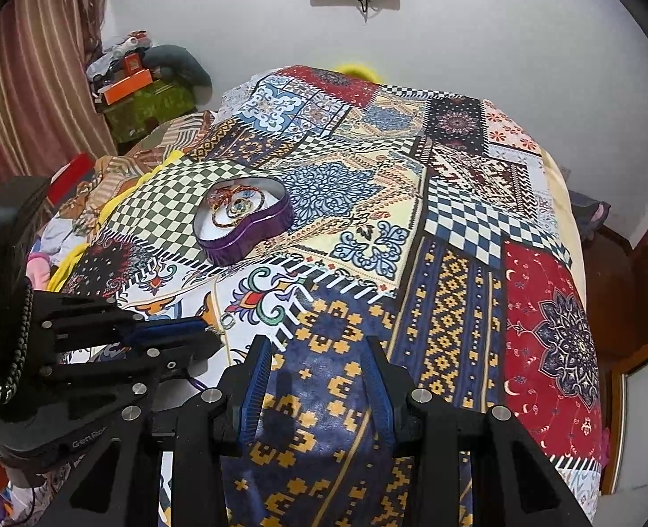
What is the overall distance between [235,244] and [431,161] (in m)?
0.30

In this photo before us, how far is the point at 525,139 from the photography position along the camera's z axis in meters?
0.45

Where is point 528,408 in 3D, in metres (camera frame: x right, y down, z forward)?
(0.135, 0.091, 0.122)

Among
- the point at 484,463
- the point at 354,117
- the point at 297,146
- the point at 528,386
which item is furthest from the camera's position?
the point at 354,117

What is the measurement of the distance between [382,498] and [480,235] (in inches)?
9.09

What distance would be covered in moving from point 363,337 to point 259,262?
9.9 centimetres

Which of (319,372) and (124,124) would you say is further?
(124,124)

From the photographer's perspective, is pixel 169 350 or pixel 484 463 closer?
pixel 484 463

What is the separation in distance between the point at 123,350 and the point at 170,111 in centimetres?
166.6

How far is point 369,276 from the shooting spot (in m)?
0.20

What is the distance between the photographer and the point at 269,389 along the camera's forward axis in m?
0.14

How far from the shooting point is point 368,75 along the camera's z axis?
3.681 feet

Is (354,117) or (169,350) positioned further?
(354,117)

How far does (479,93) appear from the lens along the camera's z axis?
97.9cm

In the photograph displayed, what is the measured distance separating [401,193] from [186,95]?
174.9 centimetres

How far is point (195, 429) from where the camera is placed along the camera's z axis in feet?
0.20

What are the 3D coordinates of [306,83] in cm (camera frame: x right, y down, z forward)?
(-3.6, -42.8, 55.0)

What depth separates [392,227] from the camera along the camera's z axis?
0.722 ft

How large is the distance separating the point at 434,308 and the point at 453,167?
271mm

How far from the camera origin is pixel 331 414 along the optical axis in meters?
0.13

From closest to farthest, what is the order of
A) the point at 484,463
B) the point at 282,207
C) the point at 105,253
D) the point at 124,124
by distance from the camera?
the point at 484,463 → the point at 282,207 → the point at 105,253 → the point at 124,124

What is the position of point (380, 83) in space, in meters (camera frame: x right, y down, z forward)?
(0.290, -0.898, 1.131)

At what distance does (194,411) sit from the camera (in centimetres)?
6.6
